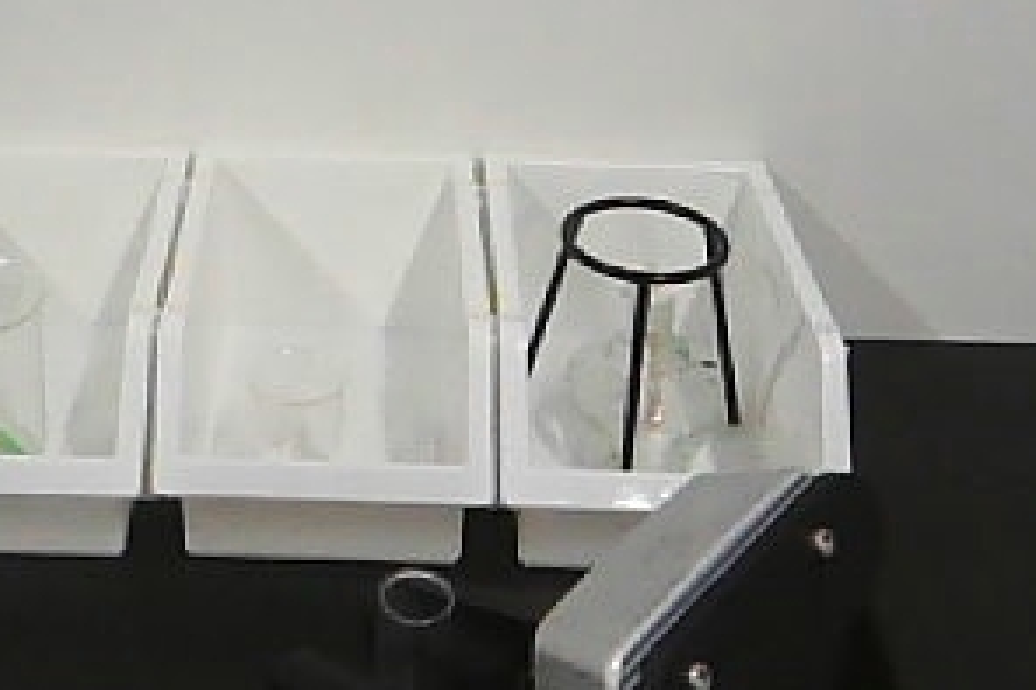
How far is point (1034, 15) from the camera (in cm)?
91.8
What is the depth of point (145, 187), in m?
0.953
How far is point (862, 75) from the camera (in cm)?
92.9
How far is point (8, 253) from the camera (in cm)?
97.4
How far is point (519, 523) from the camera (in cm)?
79.3
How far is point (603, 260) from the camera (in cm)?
95.4
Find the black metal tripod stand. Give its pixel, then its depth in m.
(687, 267), 0.951 m
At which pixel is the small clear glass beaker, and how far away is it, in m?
(299, 390), 0.927 m
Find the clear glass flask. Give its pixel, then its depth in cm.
(673, 429), 88.2 cm
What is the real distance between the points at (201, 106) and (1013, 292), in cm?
47.6
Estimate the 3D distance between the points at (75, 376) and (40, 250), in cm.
7.6
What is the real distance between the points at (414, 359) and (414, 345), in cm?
1.2
